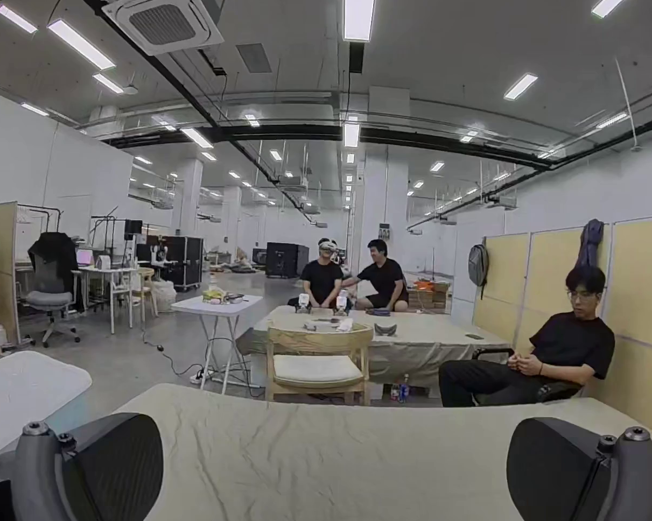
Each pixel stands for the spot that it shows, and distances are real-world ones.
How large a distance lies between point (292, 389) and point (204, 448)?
2.440 ft

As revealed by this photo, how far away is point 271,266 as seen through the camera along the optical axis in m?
8.019

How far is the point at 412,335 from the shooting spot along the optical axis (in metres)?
2.244

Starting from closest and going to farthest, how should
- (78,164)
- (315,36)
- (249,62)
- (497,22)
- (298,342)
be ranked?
(298,342), (497,22), (78,164), (315,36), (249,62)

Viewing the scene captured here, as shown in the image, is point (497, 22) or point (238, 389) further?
point (497, 22)

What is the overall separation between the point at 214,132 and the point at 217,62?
1731 mm

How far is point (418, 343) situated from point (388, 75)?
635.6 cm

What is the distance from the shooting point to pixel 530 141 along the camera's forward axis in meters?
6.615

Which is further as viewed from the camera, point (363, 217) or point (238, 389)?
point (363, 217)

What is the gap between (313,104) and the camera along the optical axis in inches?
247.45

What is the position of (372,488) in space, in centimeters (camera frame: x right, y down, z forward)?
(11.2, 57.6, 62.6)

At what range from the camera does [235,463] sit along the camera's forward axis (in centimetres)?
68.7

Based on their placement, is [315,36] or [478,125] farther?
[478,125]

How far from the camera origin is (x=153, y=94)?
6.267 m

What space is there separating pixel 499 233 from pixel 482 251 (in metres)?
0.296

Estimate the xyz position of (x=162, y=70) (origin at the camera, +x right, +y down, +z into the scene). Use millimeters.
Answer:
(-2435, -2803, 3564)

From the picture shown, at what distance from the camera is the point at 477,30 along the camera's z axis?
3922mm

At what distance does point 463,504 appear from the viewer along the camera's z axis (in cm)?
53.7

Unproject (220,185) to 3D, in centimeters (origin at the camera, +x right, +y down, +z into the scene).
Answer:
(-292.5, -208.1, 802.7)

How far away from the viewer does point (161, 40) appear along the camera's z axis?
2453mm

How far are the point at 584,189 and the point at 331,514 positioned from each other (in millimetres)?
8267

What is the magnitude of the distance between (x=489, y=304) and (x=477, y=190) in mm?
6126

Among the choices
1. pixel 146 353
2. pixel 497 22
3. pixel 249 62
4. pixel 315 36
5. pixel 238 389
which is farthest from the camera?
pixel 249 62
